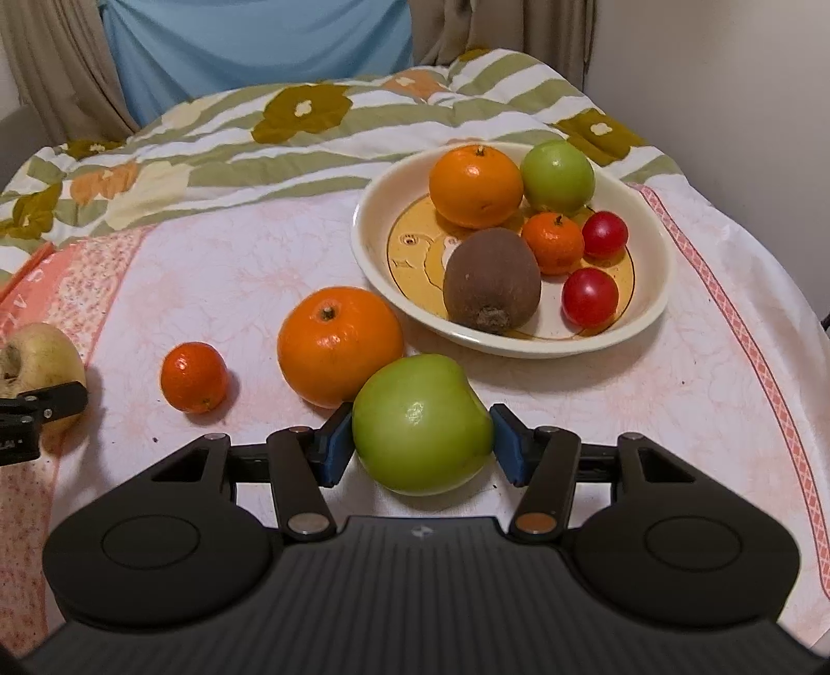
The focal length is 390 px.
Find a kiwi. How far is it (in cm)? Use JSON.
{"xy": [490, 288], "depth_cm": 17.3}
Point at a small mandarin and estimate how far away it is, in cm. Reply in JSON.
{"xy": [193, 378], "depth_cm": 16.1}
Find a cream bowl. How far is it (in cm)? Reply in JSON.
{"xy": [649, 307], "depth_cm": 17.3}
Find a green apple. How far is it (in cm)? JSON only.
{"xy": [423, 423], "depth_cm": 11.2}
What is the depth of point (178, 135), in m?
0.863
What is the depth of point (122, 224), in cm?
63.4
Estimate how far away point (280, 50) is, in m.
1.087
